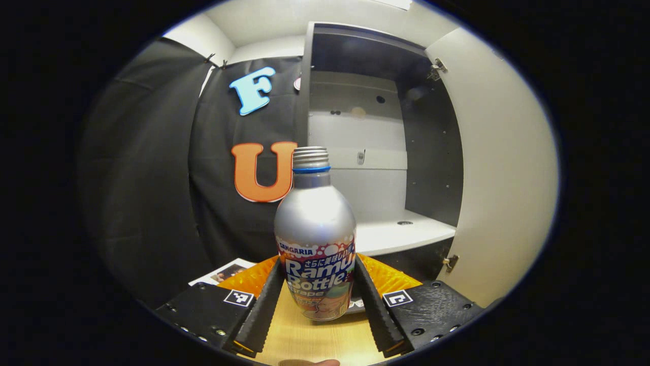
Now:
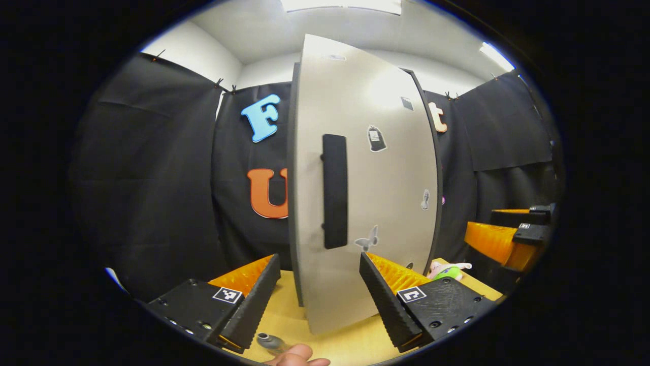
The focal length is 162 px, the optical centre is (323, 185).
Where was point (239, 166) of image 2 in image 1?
[223, 141]
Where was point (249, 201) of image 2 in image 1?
[232, 181]
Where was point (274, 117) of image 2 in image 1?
[267, 89]
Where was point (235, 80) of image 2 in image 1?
[227, 57]
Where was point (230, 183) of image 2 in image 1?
[211, 161]
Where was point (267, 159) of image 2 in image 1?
[256, 133]
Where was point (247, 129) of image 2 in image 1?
[235, 101]
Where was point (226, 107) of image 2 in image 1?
[214, 81]
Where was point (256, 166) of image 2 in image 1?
[242, 141]
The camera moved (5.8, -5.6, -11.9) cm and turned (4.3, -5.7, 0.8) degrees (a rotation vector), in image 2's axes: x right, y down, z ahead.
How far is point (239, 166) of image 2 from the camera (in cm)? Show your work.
In image 1: (223, 141)
Lens distortion: too large to triangulate
Depth by eye ≈ 80.0 cm
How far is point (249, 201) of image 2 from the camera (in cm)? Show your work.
In image 1: (232, 181)
Lens distortion: too large to triangulate
Depth by eye ≈ 77.5 cm
